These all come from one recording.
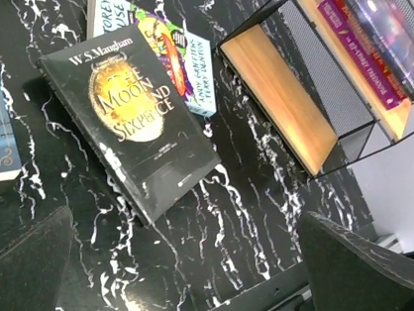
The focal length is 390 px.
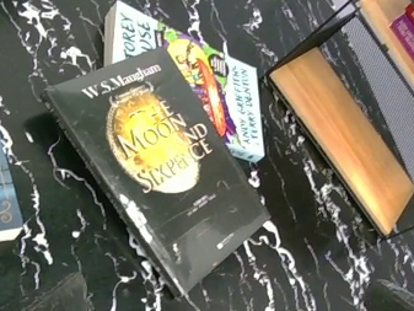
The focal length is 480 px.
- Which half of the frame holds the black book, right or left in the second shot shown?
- Left.
